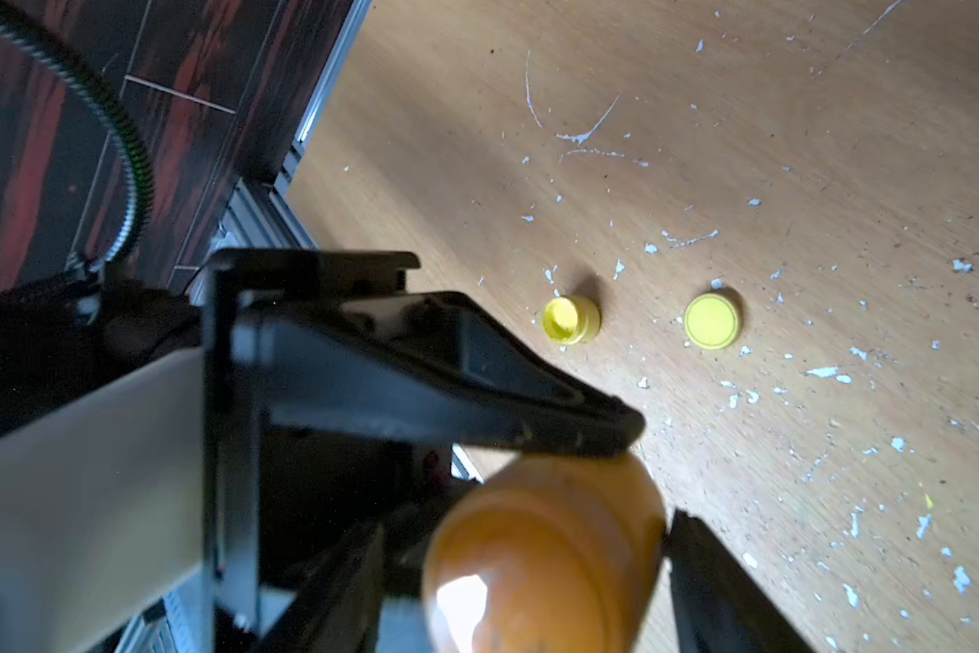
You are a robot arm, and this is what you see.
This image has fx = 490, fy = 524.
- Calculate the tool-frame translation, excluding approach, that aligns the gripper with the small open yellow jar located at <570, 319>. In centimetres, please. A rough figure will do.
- right 4 cm and down 9 cm
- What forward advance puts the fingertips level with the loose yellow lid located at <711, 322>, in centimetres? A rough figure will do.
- 19 cm
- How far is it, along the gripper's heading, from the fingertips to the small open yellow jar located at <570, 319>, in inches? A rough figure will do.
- 9 in
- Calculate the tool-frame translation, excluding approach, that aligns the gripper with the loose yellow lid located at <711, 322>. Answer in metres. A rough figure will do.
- right 0.12 m and down 0.07 m
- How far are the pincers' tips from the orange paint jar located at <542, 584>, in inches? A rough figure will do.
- 1 in
